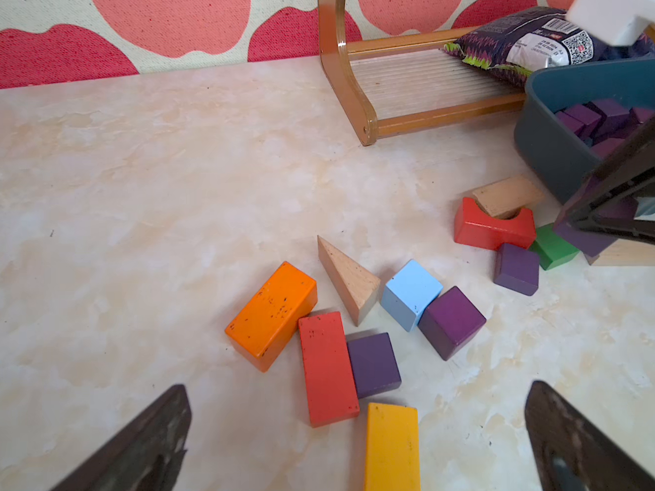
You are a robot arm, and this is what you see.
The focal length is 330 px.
Mirror the photo across its vertical centre line. From the yellow bar, which way is the orange cuboid located at [272, 315] now, left or right?
A: left
B: right
=> B
If the image is covered over from the top downward, is the yellow bar hidden before the pale-blue cube located at [410, 294]?
A: yes
B: no
=> B
